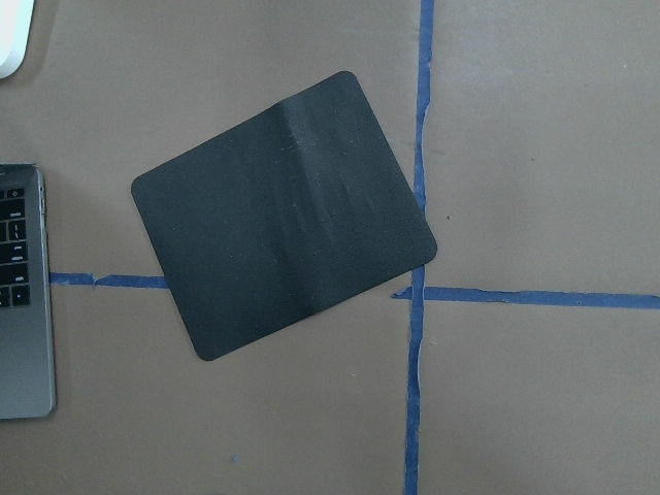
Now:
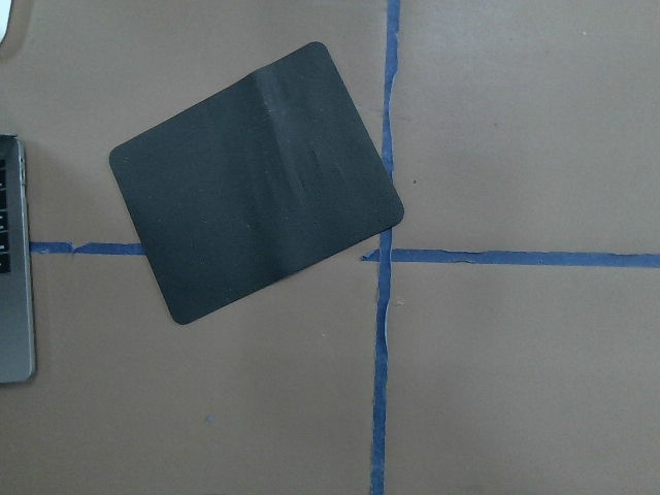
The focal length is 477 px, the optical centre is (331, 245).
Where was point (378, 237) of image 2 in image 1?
[411, 274]
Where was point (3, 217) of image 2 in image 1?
[22, 247]
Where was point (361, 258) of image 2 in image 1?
[392, 295]
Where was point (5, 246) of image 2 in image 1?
[24, 278]
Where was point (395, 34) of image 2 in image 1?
[427, 64]
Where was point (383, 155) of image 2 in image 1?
[415, 189]
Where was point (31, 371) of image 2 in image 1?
[51, 407]
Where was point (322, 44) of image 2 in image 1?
[351, 74]
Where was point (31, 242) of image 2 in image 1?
[51, 274]
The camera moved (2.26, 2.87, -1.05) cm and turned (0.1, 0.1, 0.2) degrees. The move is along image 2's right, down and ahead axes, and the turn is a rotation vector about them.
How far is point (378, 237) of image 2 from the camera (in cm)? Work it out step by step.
Same point in image 1: (411, 274)
Lens distortion: small
Without the rotation = (411, 274) rotated by (-0.1, -0.1, -0.2) degrees = (410, 275)
Shift in y = 275 - 237 = 38 px
Pixels from centre = 275 - 245 = 30 px
Depth = (focal length × move down - pixels from centre × move ahead) / shift = (477 × 2.87 - 30 × (-1.05)) / 38 = (1368.99 - (-31.5)) / 38 = 1400.49 / 38 = 36.9 cm
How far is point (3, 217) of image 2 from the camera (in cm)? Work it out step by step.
Same point in image 1: (22, 247)
Lens distortion: small
Without the rotation = (22, 247) rotated by (-0.1, -0.1, -0.2) degrees = (21, 249)
Shift in y = 249 - 217 = 32 px
Pixels from centre = 249 - 245 = 4 px
Depth = (focal length × move down - pixels from centre × move ahead) / shift = (477 × 2.87 - 4 × (-1.05)) / 32 = (1368.99 - (-4.2)) / 32 = 1373.19 / 32 = 42.9 cm
